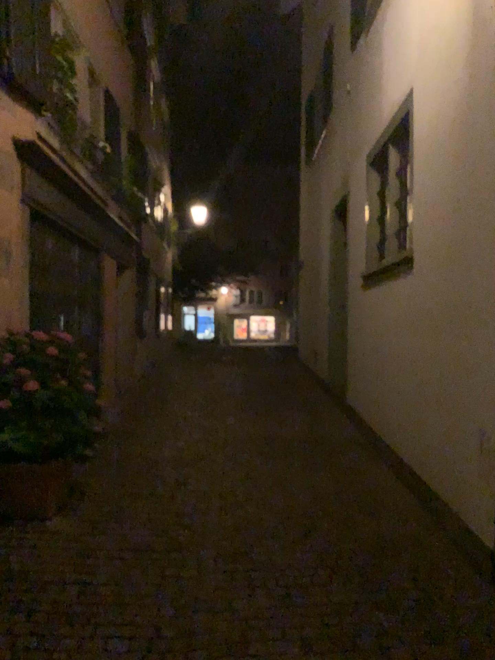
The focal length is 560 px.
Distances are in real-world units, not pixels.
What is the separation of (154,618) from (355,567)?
3.74 ft

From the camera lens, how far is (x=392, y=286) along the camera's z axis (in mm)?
4984

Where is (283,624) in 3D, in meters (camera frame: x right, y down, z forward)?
(0.18, 1.42, 2.63)

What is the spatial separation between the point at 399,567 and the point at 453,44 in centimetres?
312

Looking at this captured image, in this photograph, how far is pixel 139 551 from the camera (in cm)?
335

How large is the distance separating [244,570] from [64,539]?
118 centimetres

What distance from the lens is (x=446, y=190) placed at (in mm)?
3617

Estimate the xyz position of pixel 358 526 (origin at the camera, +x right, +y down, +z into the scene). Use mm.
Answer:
(736, 1336, 3658)

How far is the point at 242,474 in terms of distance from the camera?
478 centimetres

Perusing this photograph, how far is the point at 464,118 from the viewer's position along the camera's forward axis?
3.31m

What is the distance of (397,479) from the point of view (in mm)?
4461

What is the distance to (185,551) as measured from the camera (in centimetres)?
336

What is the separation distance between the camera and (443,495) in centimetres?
363

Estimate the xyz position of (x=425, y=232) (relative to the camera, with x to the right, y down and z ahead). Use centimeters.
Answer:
(129, -65, 401)

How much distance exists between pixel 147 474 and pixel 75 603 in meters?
1.96

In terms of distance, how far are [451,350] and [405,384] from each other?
1.08 meters

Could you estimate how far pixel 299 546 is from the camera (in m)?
3.40
